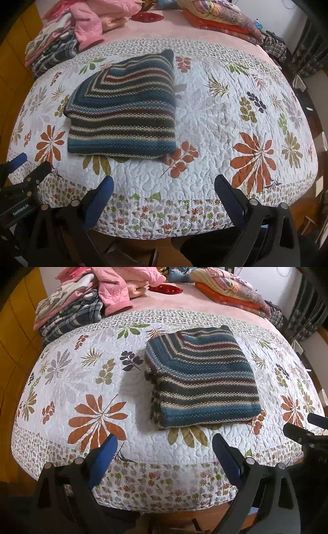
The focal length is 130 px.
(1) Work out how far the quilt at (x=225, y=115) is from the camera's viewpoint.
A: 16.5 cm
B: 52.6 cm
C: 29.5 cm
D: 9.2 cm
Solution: C
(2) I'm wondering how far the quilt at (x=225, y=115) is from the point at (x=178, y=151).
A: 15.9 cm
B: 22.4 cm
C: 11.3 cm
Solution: A
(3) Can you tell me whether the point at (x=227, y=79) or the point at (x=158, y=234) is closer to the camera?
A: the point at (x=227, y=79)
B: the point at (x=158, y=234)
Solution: B
